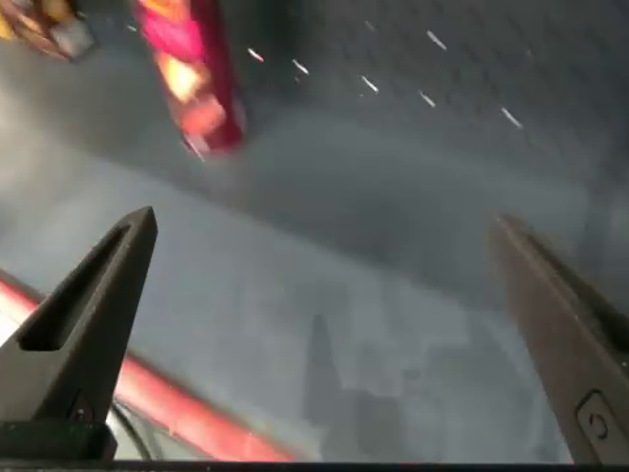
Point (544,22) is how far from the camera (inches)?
11.5 inches
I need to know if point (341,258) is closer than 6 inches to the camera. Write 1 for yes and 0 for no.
0
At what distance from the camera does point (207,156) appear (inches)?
16.1 inches
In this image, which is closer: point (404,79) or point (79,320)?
point (79,320)
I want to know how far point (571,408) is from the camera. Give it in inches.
3.5 inches
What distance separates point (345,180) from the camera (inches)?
15.4 inches
